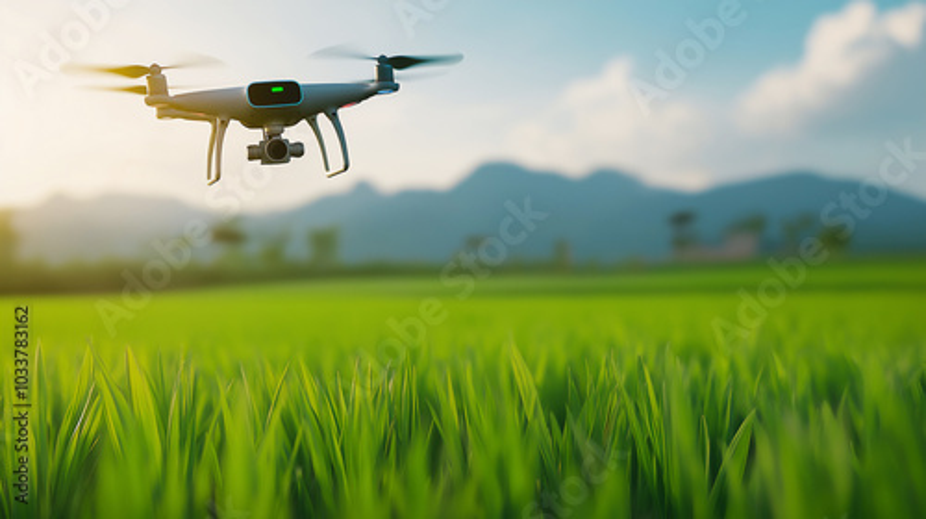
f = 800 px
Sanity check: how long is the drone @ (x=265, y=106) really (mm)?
427 millimeters end to end.

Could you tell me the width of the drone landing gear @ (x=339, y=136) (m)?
Around 0.03 meters, I'd say.

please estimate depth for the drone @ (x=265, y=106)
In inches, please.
About 35 inches.

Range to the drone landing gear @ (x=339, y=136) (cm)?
Somewhere near 95 centimeters.

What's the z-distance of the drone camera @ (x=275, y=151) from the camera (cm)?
90 centimeters.

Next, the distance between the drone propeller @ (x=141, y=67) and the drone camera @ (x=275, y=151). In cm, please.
23 centimeters or so.

